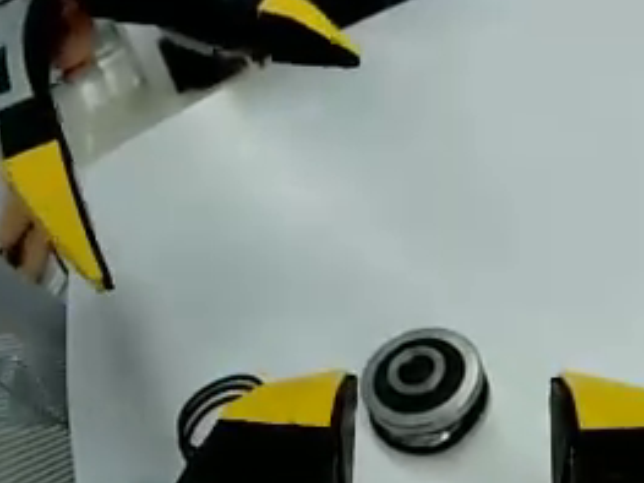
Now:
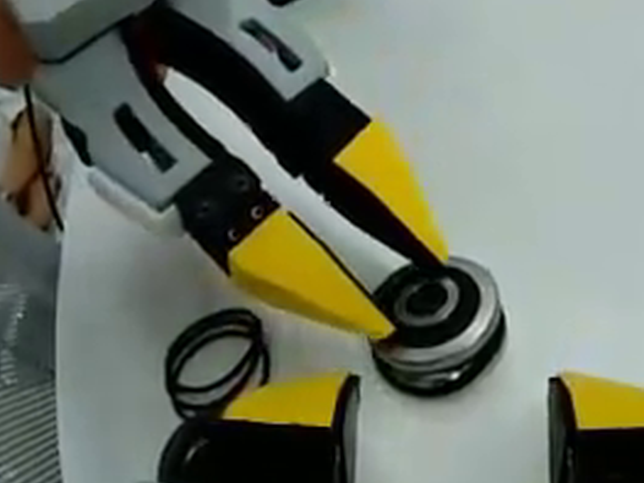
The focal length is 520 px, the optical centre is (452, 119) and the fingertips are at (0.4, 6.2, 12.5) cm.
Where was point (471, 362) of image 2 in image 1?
[459, 424]
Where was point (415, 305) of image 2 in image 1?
[405, 374]
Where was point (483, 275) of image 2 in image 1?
[467, 346]
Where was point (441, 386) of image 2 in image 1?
[432, 445]
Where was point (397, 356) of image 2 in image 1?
[390, 419]
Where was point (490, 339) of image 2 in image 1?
[476, 402]
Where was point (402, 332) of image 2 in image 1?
[394, 398]
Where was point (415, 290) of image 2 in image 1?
[405, 360]
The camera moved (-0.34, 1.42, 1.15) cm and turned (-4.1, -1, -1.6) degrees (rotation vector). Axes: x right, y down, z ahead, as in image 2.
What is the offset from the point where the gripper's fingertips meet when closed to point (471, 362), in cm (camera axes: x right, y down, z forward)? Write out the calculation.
Match in image 1: (459, 424)
Lens distortion: too large to triangulate
Depth ≈ 13.6 cm
Right of the camera ≈ 0.5 cm
Down from the camera ≈ 6.9 cm
Offset = (right, down, depth) − fingertips = (0.5, 6.9, 13.6) − (0.4, 6.2, 12.5) = (0.1, 0.7, 1.1) cm
If I closed now, would that point be between the fingertips? maybe
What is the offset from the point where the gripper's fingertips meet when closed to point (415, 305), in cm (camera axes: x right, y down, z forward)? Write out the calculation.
Match in image 1: (405, 374)
Lens distortion: too large to triangulate
Depth ≈ 14.8 cm
Right of the camera ≈ -1.1 cm
Down from the camera ≈ 5.5 cm
Offset = (right, down, depth) − fingertips = (-1.1, 5.5, 14.8) − (0.4, 6.2, 12.5) = (-1.5, -0.7, 2.3) cm
If I closed now, would that point be between the fingertips? no
